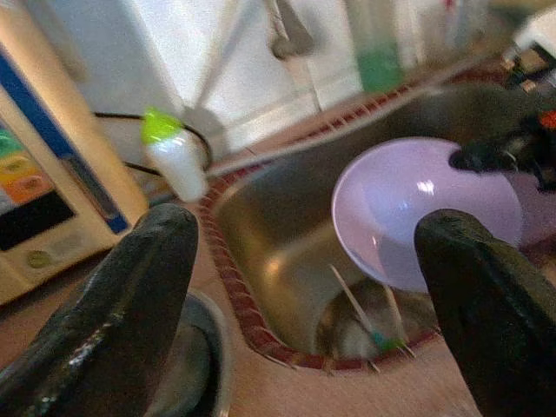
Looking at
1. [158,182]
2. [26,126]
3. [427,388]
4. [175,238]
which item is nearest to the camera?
[175,238]

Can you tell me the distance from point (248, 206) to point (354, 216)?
0.152m

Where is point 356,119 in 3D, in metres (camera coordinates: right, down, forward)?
(0.101, -0.123, 0.481)

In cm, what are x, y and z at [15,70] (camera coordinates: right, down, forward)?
(-21.1, -10.8, 27.2)

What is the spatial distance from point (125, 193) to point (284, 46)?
0.310 metres

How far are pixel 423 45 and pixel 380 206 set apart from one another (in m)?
0.347

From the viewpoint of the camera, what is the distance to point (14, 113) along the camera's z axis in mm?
280

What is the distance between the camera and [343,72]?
0.551 m

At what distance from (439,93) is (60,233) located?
49.7cm

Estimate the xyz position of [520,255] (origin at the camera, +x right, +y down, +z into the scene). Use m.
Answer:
(0.048, 0.010, 0.071)

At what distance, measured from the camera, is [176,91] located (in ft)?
1.543

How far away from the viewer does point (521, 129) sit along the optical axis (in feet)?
0.725

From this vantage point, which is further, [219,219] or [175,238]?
[219,219]

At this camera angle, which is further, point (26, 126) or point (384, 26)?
point (384, 26)

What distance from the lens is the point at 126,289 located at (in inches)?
2.47

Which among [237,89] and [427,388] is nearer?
[427,388]

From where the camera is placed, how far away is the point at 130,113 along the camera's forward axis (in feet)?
1.504

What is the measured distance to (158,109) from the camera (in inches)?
18.48

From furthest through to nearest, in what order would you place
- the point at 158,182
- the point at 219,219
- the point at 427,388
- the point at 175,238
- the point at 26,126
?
the point at 158,182, the point at 219,219, the point at 26,126, the point at 427,388, the point at 175,238

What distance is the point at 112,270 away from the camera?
66 mm

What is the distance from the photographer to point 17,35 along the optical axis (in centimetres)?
27.4

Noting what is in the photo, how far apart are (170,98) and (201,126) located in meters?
0.054

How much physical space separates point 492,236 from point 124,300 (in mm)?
79
